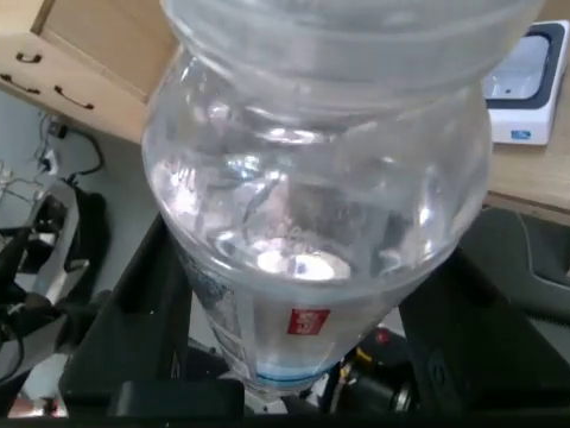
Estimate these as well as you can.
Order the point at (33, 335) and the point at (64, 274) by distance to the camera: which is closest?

the point at (33, 335)

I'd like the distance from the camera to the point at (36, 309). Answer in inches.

20.8 inches

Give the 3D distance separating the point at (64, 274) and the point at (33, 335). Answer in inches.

49.0 inches

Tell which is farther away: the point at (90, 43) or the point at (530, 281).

the point at (530, 281)

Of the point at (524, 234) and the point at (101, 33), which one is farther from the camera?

the point at (524, 234)

